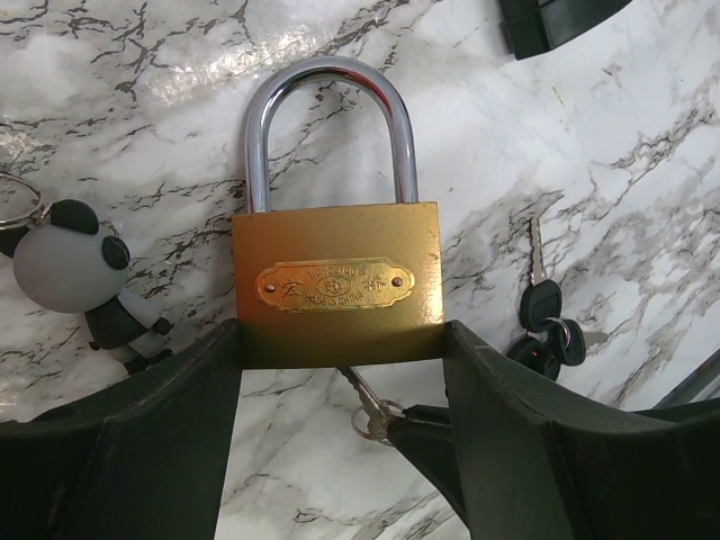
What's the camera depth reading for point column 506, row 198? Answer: 21.2 cm
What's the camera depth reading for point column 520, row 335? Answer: 24.3 cm
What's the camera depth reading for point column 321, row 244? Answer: 13.5 cm
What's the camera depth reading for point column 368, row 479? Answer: 21.6 cm
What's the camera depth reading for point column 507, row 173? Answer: 20.8 cm
